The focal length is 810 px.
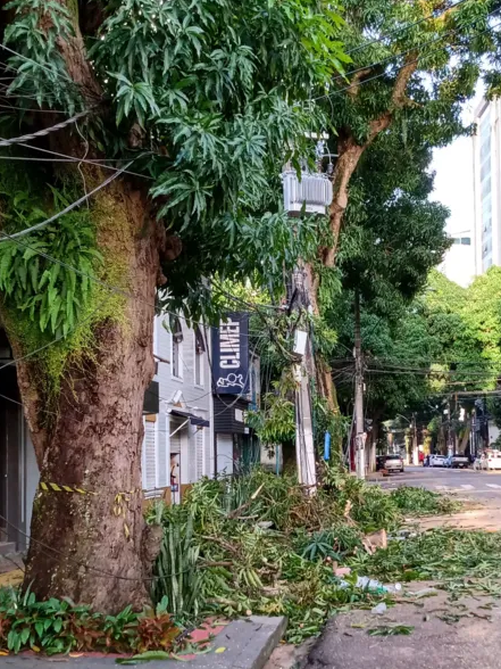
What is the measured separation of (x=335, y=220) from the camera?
17007mm

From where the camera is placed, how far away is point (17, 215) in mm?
6503

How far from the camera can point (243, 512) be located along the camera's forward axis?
413 inches

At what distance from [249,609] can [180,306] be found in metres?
3.20

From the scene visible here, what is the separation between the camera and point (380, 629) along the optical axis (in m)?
7.20

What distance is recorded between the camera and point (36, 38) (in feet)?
19.6

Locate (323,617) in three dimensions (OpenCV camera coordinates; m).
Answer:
(0.75, 2.95, 8.15)

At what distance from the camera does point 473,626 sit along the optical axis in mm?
7222

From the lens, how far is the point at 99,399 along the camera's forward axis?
21.1ft

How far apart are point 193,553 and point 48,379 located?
2.20 meters

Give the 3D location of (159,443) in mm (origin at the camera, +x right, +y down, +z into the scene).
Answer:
(-1986, 2403, 17800)

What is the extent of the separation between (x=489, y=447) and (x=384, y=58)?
6281cm

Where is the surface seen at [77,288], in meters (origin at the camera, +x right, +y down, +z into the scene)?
(-1.30, -0.34, 6.35)

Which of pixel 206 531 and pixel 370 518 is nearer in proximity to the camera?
pixel 206 531

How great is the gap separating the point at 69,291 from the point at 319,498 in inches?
290

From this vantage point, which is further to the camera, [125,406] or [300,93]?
[300,93]

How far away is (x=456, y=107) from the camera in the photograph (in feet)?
59.6

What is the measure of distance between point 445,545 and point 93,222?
26.2ft

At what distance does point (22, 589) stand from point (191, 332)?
15.5m

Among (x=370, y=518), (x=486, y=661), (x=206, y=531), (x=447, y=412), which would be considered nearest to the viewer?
(x=486, y=661)

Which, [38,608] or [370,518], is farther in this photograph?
[370,518]

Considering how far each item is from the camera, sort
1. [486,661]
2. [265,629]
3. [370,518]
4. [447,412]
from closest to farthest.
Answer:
1. [486,661]
2. [265,629]
3. [370,518]
4. [447,412]

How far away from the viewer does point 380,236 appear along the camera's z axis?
2226cm
